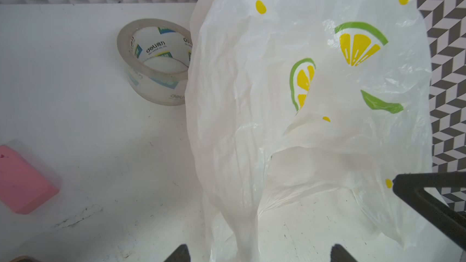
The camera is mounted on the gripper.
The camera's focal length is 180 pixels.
the depth move for the grey tape roll to reach the thin white lemon-printed plastic bag at x=288, y=31, relative to the camera, is closer
compared to the thin white lemon-printed plastic bag at x=288, y=31, the grey tape roll is more to the left in this shot.
